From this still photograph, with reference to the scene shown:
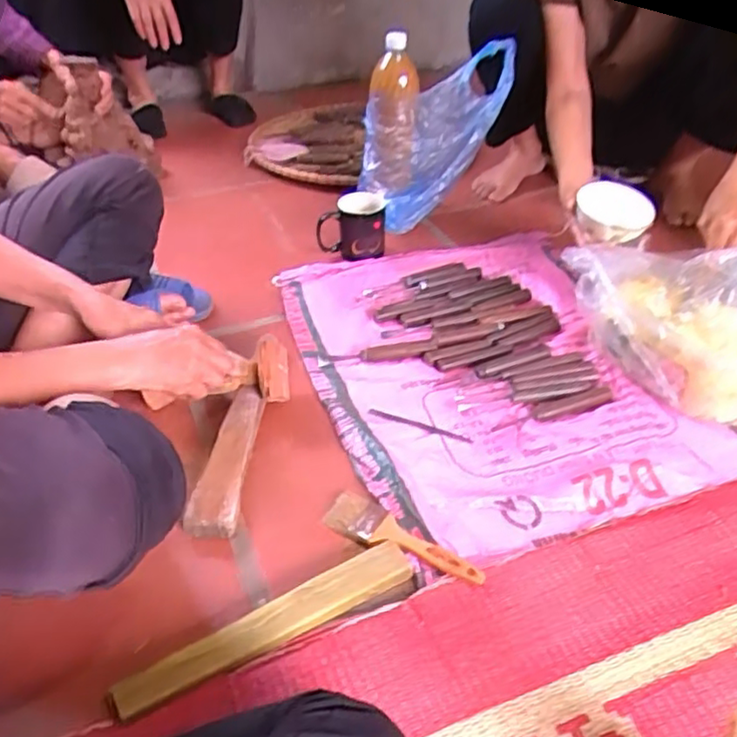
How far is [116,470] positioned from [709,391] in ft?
2.172

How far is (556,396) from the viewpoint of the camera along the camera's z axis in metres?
0.834

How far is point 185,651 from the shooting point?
583mm

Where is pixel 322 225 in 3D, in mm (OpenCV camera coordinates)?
(-73, -229, 1068)

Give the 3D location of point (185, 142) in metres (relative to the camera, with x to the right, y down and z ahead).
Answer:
(-0.395, -0.487, 1.436)

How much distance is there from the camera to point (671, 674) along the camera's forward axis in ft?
1.870

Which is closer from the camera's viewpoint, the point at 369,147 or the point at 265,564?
the point at 265,564

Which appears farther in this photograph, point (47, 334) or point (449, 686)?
point (47, 334)

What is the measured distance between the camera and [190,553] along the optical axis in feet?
2.231

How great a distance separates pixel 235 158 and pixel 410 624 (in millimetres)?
1055

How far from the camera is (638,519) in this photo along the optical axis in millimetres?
694

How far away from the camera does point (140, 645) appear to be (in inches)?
23.62

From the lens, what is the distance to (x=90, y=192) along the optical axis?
0.864m

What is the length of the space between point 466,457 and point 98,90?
2.990ft

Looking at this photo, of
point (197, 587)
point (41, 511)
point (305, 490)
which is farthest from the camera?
point (305, 490)

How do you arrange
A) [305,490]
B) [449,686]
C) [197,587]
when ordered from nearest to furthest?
[449,686]
[197,587]
[305,490]

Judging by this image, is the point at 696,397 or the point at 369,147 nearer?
the point at 696,397

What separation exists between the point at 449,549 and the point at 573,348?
377 mm

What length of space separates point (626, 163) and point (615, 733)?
102.4 centimetres

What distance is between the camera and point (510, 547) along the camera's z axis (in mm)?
682

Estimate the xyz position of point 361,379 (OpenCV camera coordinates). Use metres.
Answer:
(-0.010, 0.014, 0.879)

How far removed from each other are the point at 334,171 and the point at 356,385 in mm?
621

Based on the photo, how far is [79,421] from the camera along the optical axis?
0.524m
